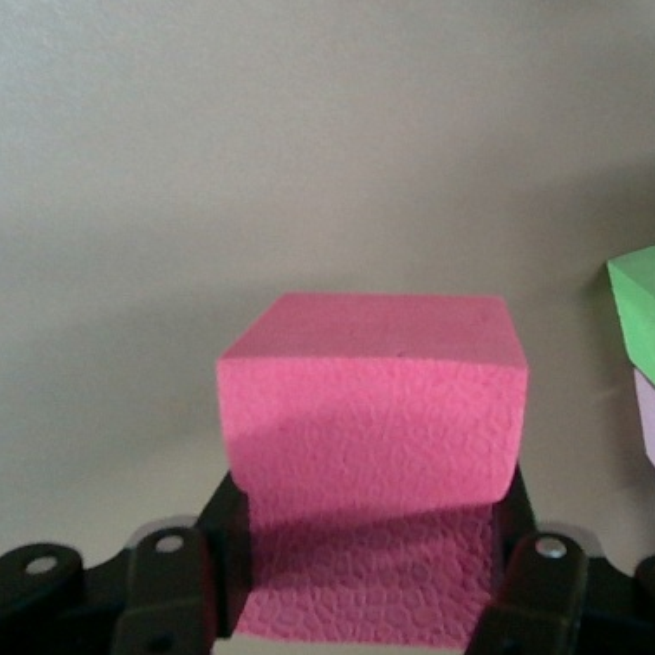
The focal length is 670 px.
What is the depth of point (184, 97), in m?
0.311
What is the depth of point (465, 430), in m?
0.129
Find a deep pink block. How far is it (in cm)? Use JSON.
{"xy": [373, 406], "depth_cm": 12.9}
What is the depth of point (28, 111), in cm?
30.8
